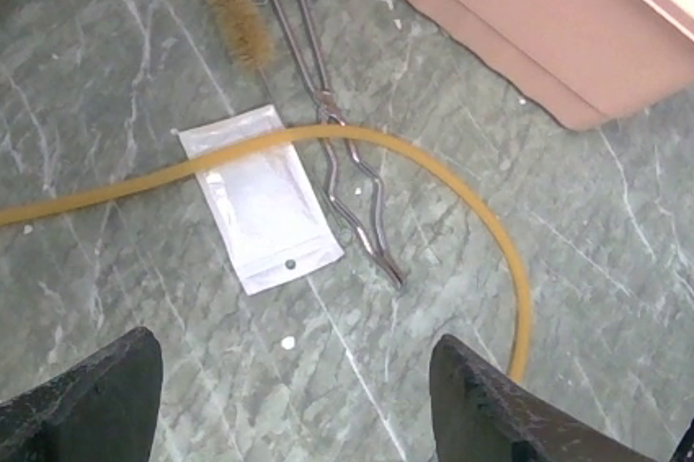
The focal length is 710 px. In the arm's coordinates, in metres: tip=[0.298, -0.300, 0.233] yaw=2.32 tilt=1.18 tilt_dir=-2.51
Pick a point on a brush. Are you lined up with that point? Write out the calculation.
Brush: pixel (240, 23)
Going straight down, the gripper lands at: (194, 412)
Error right in the image ≈ 0.010 m
Error up in the image ≈ 0.211 m
Image right, in the arm's axes = (cos(yaw), sin(yaw)) = (cos(2.32), sin(2.32)) = (-0.681, 0.732)
Image up, in the arm's axes = (-sin(yaw), cos(yaw)) = (-0.732, -0.681)
Move = error right * image right + error up * image up = 0.010 * (-0.681, 0.732) + 0.211 * (-0.732, -0.681) = (-0.161, -0.136) m
New position = tip + move = (0.298, -0.300) + (-0.161, -0.136) = (0.137, -0.436) m
Distance to move = sqrt((-0.161)^2 + (-0.136)^2) = 0.211 m
Lined up (within 0.02 m)? 0.211 >= 0.02, so no
